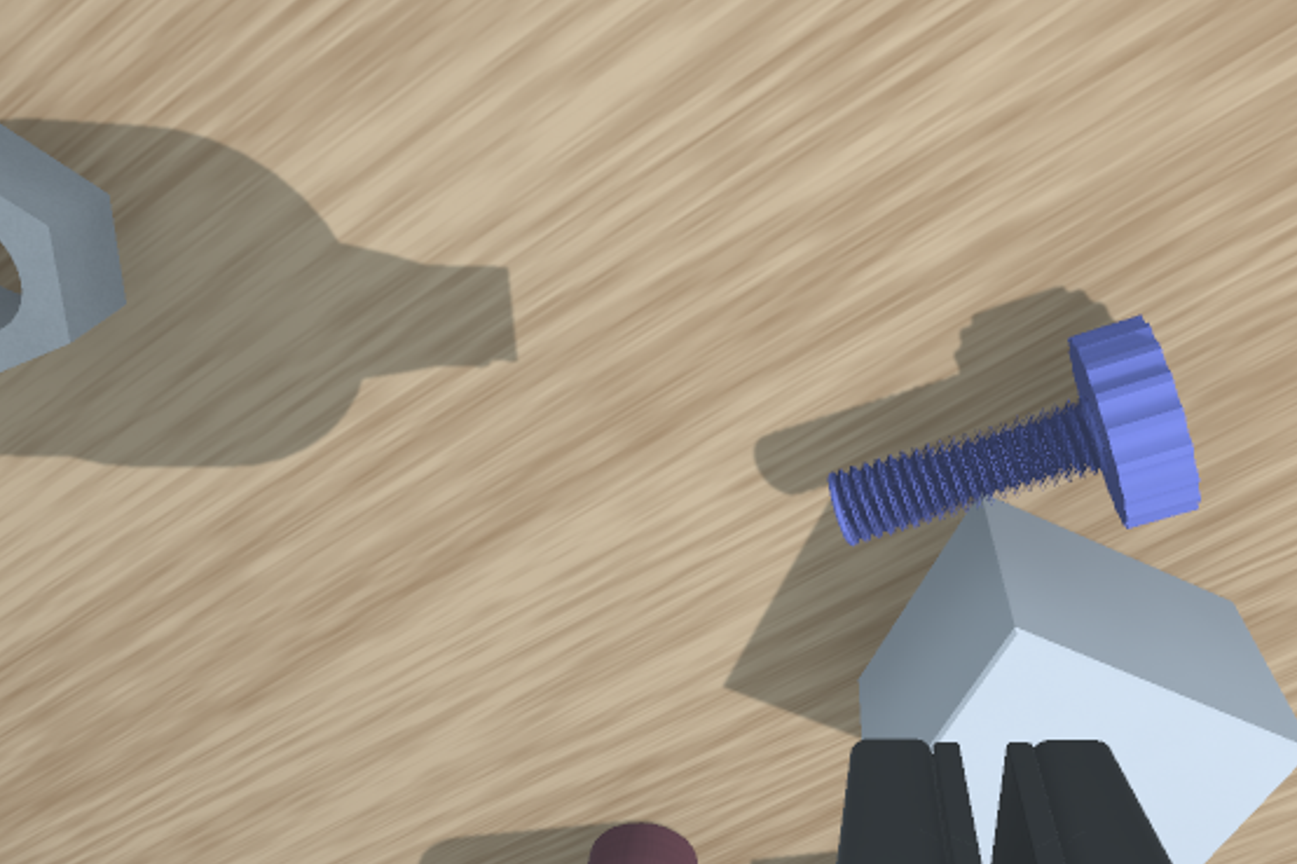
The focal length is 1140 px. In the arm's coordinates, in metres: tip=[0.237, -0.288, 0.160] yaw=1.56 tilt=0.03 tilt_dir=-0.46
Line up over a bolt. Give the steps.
Bolt: pixel (1061, 441)
Where the gripper would land: (890, 313)
Error right in the image ≈ 0.032 m
Error up in the image ≈ -0.016 m
Image right, in the arm's axes = (cos(yaw), sin(yaw)) = (cos(1.56), sin(1.56)) = (0.011, 1.000)
Image up, in the arm's axes = (-sin(yaw), cos(yaw)) = (-1.000, 0.011)
Move = error right * image right + error up * image up = 0.032 * (0.011, 1.000) + (-0.016) * (-1.000, 0.011) = (0.016, 0.032) m
Target = tip + move = (0.237, -0.288) + (0.016, 0.032) = (0.253, -0.256) m
Distance to move = sqrt(0.016^2 + 0.032^2) = 0.036 m
Lined up before the move (within 0.02 m)? 0.036 >= 0.02, so no
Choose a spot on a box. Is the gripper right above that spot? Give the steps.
Box: pixel (1085, 668)
Where the gripper would land: (890, 313)
Error right in the image ≈ 0.036 m
Error up in the image ≈ -0.048 m
Image right, in the arm's axes = (cos(yaw), sin(yaw)) = (cos(1.56), sin(1.56)) = (0.011, 1.000)
Image up, in the arm's axes = (-sin(yaw), cos(yaw)) = (-1.000, 0.011)
Move = error right * image right + error up * image up = 0.036 * (0.011, 1.000) + (-0.048) * (-1.000, 0.011) = (0.048, 0.035) m
Target = tip + move = (0.237, -0.288) + (0.048, 0.035) = (0.285, -0.253) m
Distance to move = sqrt(0.048^2 + 0.035^2) = 0.059 m
Lined up (within 0.02 m)? 0.059 >= 0.02, so no
